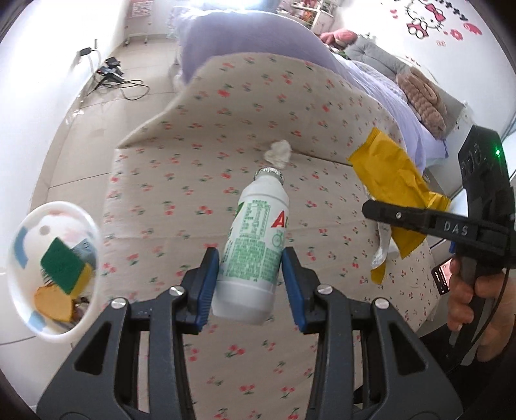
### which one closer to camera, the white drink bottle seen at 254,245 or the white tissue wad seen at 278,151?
white drink bottle

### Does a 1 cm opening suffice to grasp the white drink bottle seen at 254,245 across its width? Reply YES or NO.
NO.

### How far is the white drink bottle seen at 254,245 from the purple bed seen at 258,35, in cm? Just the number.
27.2

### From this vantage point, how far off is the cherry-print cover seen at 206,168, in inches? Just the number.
10.4

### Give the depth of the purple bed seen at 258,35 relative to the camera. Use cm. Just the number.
20.3

